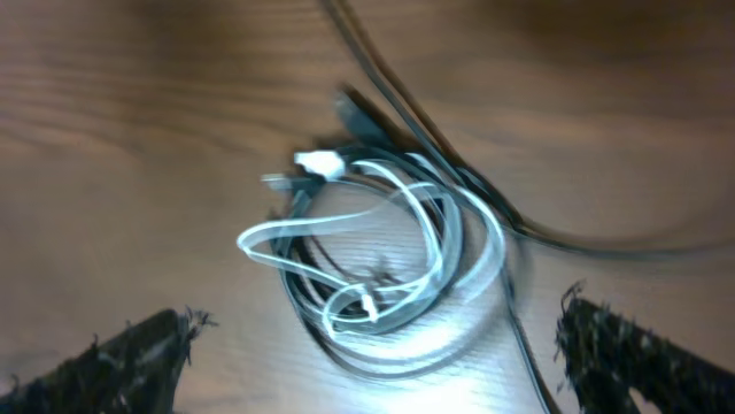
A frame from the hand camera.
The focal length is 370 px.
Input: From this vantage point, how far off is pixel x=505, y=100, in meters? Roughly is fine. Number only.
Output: 0.20
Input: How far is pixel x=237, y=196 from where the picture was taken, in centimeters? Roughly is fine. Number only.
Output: 26
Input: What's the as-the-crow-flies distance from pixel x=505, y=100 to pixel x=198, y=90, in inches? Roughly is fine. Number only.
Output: 8
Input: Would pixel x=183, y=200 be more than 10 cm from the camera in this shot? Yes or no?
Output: Yes.
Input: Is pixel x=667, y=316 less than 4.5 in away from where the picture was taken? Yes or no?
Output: No.
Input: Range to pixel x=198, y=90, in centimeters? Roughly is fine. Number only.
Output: 25
